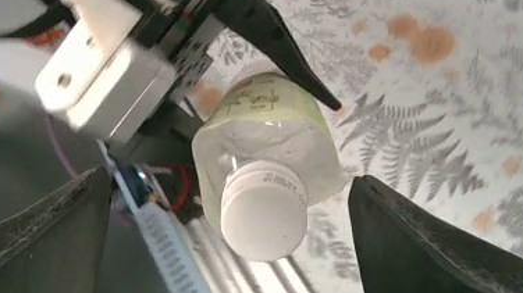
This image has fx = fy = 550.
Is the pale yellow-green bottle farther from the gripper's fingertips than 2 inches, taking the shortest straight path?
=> Yes
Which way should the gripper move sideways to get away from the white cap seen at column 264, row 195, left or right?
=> left
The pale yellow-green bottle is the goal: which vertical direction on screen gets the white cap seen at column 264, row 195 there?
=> up
